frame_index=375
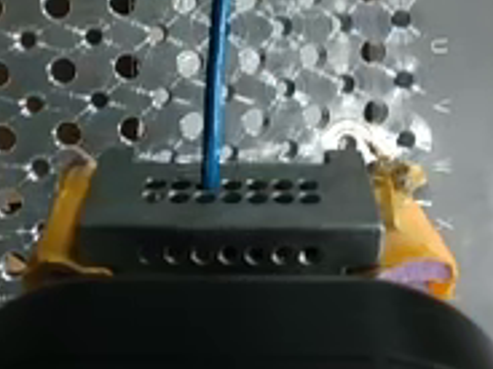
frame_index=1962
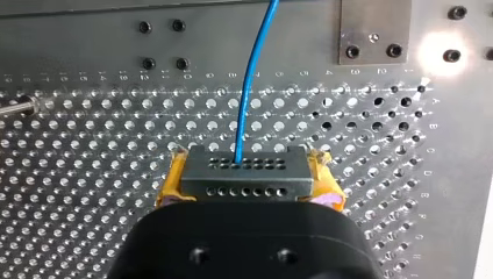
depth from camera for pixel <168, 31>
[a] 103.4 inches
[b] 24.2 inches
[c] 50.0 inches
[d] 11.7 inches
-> d
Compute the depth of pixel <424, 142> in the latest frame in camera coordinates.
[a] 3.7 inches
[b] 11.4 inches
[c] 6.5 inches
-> b
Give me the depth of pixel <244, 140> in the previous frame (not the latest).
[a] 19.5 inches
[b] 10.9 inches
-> b
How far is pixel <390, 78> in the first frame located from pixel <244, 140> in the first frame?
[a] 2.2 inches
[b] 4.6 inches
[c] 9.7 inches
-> a
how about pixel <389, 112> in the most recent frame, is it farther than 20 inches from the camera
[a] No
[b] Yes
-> a
